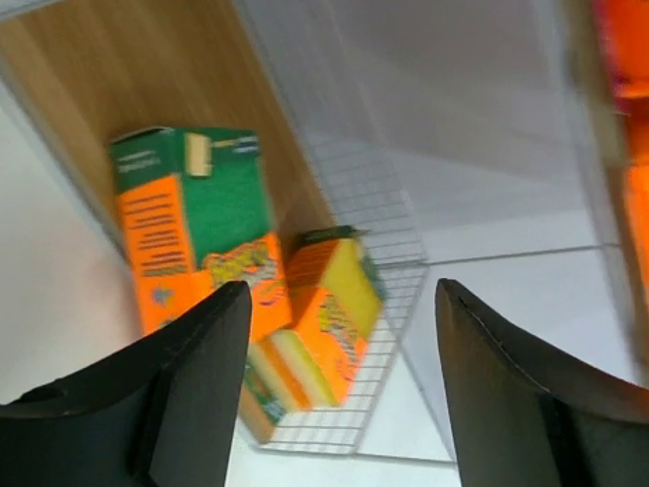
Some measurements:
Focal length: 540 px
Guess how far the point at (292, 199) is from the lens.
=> 16.6 inches
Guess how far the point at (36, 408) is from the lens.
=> 2.5 inches
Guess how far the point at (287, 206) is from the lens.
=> 16.3 inches
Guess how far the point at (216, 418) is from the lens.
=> 4.4 inches
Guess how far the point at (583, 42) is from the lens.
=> 6.0 inches
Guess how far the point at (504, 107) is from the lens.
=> 16.7 inches
